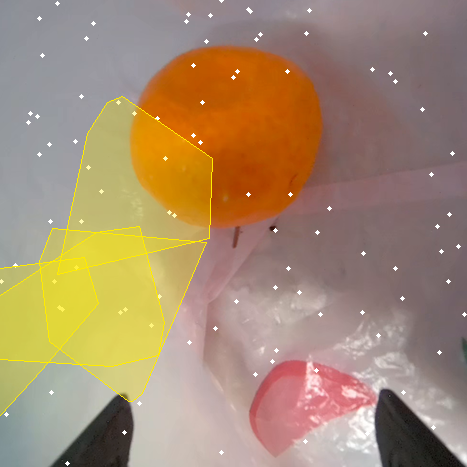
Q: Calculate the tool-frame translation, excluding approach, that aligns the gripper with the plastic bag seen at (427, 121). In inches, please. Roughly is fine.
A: Right by 2 inches and up by 3 inches.
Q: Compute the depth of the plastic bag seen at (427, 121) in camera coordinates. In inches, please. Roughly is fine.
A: Around 4 inches.
